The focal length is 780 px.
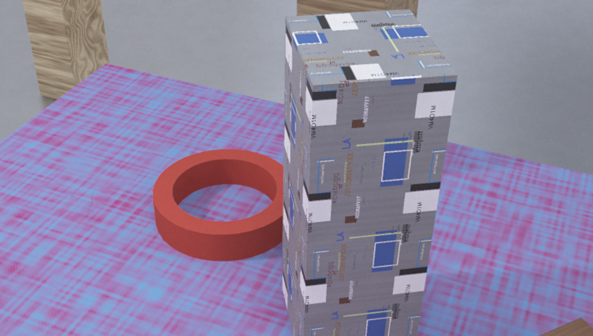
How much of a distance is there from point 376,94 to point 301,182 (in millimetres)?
69

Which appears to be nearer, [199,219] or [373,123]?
[373,123]

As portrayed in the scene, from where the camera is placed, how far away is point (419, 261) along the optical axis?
422mm

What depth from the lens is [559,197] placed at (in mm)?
606

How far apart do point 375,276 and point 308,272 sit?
0.038m

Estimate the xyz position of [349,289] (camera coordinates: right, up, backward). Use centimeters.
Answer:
(2.9, -6.6, -42.5)

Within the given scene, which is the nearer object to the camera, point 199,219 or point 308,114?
point 308,114

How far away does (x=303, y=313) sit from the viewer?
43.4 cm

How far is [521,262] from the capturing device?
21.36 inches

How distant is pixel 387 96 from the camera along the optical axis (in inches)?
14.07

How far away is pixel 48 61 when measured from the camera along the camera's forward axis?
1942mm

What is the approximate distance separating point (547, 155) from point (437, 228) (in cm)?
135.9

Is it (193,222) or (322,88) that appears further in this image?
(193,222)

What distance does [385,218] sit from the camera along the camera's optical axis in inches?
15.73

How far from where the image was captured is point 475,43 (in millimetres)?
2322

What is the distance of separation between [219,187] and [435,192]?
24.9cm

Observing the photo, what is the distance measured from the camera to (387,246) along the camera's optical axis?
0.411 meters

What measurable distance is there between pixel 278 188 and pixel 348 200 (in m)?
0.183

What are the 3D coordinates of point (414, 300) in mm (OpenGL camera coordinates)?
(66, -75, -439)

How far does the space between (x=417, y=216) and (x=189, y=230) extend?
0.184 meters

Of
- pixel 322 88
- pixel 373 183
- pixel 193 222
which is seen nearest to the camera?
pixel 322 88

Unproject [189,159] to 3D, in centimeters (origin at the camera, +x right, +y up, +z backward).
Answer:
(-8.2, 0.7, -59.5)

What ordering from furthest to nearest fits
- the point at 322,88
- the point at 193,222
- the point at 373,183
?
the point at 193,222 > the point at 373,183 > the point at 322,88
